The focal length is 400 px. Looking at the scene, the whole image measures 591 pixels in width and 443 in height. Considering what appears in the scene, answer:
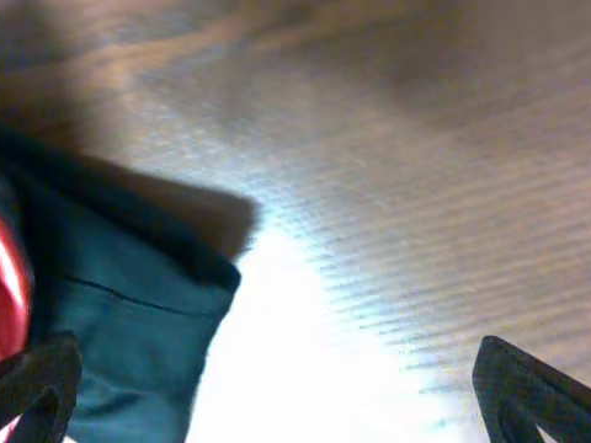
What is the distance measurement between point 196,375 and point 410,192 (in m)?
0.12

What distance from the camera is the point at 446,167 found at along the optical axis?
15.9 cm

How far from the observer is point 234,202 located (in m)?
0.17

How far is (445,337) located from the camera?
18.1 centimetres

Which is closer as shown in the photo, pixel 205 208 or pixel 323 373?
pixel 205 208

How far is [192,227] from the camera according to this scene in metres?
0.17

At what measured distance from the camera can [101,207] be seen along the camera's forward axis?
0.16 metres

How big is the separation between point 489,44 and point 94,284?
0.568 ft

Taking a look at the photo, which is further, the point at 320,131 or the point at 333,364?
the point at 333,364

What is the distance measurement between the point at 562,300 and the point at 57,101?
0.23 metres

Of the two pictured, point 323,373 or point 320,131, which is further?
point 323,373

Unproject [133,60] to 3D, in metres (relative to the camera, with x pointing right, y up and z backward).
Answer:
(-0.063, 0.062, -0.151)

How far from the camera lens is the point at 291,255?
0.564ft

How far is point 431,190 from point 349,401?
108 millimetres

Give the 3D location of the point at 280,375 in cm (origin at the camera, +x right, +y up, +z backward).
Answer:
(-0.8, -7.4, -19.0)

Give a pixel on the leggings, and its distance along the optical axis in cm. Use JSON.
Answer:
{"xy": [120, 295], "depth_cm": 15.4}

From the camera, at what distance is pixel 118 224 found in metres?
0.16

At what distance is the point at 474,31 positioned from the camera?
144 mm
